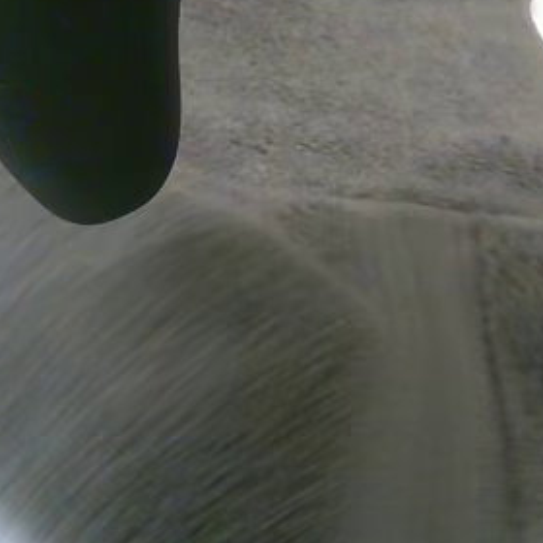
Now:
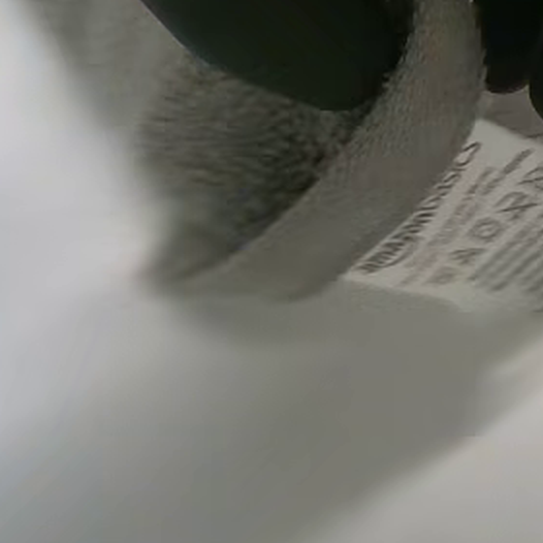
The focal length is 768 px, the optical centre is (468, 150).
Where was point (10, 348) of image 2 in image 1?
out of view
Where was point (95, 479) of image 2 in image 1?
out of view
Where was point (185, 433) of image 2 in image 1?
out of view
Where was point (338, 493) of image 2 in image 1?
out of view
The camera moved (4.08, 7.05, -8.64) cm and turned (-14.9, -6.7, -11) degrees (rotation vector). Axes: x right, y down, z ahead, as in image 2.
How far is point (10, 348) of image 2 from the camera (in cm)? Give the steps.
Match in image 1: out of view, so can't triangulate
Estimated depth ≈ 20.0 cm
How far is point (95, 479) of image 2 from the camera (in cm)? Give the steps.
Match in image 1: out of view, so can't triangulate
Estimated depth ≈ 19.7 cm
